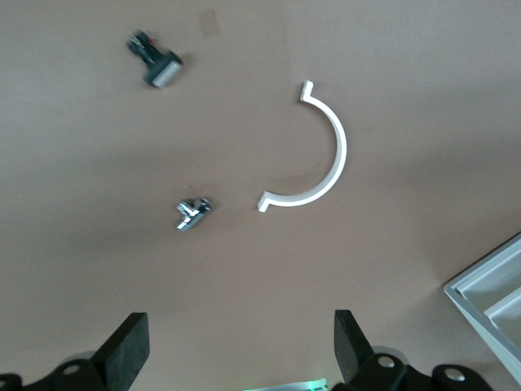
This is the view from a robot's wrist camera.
Need to know: does aligning with the curved white strip require a leftward move of the jaws? Write 1 for yes and 0 for no.
0

how far forward must the claw go to be level with the curved white strip
Answer in cm.
30.8

What's the image-vertical offset of the curved white strip from the gripper's line in the wrist camera? Answer in cm.
3.5 up

